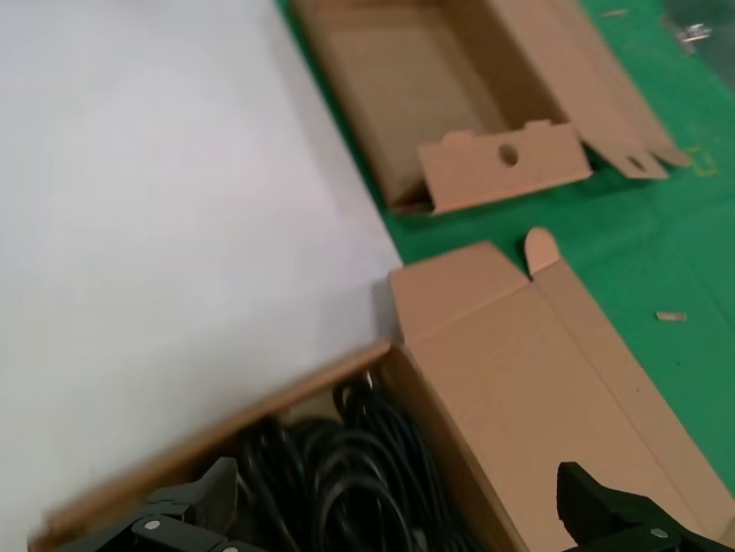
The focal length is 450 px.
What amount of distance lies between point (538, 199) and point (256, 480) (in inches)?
13.72

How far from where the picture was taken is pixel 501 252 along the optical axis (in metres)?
0.38

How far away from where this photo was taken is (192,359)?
264mm

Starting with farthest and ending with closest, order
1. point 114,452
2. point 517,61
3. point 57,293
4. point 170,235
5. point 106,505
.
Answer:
1. point 517,61
2. point 170,235
3. point 57,293
4. point 114,452
5. point 106,505

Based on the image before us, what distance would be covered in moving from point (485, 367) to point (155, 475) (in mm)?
194

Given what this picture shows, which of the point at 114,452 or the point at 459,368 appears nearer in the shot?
the point at 114,452

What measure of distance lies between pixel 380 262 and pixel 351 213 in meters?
0.04

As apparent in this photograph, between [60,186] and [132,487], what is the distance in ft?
0.63

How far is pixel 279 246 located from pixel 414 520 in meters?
0.19

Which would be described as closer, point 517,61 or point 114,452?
point 114,452

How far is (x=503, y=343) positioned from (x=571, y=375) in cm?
7.6

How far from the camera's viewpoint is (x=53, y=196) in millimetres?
274

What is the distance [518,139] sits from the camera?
36.0cm

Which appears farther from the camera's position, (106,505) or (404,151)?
(404,151)

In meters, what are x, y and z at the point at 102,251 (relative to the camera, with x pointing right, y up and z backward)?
(-0.162, 0.017, -0.271)

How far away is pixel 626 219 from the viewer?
0.45 meters

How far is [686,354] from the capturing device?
15.99 inches

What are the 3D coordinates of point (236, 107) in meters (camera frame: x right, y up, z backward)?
(-0.104, 0.133, -0.347)

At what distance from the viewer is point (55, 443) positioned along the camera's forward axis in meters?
0.23

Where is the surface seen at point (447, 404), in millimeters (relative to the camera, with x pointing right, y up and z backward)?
(43, -70, -251)

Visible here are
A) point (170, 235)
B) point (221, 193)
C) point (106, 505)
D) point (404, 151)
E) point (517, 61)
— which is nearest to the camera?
point (106, 505)

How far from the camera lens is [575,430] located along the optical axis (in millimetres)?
316

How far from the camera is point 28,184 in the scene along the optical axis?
27.1 cm
